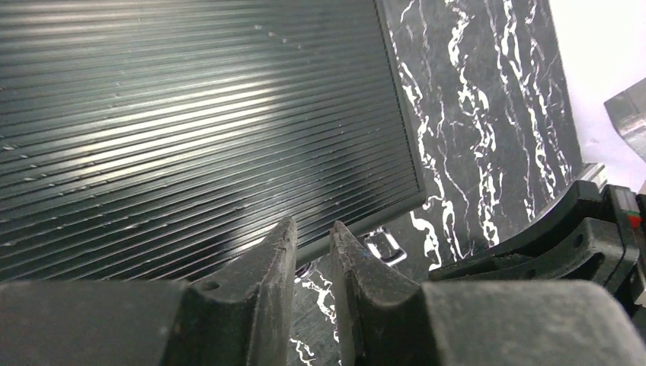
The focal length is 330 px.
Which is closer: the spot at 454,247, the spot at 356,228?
the spot at 356,228
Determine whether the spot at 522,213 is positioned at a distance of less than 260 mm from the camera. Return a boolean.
false
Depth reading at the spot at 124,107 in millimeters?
164 mm
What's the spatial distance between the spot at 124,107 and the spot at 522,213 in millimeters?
492 mm
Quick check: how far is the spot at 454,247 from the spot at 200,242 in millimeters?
307 mm
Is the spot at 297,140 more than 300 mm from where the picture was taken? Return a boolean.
false
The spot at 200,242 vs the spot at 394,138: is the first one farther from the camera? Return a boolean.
false
